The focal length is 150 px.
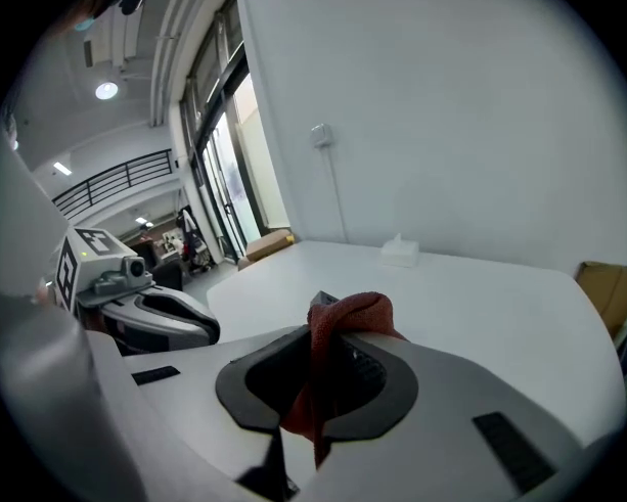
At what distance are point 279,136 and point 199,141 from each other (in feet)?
8.517

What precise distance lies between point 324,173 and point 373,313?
70.0cm

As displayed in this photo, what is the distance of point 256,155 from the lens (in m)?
1.408

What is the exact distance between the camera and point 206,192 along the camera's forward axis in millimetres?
2874

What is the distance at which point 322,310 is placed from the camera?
9.9 centimetres

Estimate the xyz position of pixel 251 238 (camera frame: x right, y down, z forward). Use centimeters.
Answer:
(-91.3, -17.9, 218.0)

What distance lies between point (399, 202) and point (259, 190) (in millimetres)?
1533

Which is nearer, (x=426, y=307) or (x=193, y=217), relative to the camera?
(x=426, y=307)

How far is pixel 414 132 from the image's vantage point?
0.371 meters

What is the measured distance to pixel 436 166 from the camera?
0.375 m

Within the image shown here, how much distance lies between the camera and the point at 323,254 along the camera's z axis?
2.167 ft

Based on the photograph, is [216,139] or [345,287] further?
[216,139]

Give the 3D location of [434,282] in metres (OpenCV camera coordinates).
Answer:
(0.292, 0.078, 0.314)

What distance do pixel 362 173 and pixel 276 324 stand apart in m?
0.596

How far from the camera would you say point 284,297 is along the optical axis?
440 millimetres

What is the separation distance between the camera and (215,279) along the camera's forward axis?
2727 millimetres

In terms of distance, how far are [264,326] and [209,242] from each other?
3891 mm

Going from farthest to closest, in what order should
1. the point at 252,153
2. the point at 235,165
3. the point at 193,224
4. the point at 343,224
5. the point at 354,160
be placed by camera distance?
the point at 193,224 > the point at 235,165 > the point at 252,153 > the point at 343,224 > the point at 354,160

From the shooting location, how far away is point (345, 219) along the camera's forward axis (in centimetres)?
70.3

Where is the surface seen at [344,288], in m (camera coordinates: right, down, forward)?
(0.082, 0.101, 0.403)

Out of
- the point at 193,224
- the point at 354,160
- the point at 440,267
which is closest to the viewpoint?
the point at 440,267

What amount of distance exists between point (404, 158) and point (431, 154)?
9.0 cm

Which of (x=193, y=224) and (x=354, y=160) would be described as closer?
(x=354, y=160)
